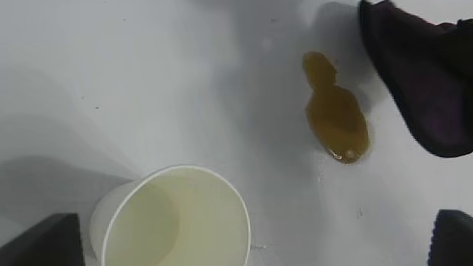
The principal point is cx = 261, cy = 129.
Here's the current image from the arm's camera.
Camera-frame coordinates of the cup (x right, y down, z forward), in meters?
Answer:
[-0.054, 0.077, 0.298]
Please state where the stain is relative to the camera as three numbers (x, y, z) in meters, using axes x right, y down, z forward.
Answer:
[0.055, -0.008, 0.370]
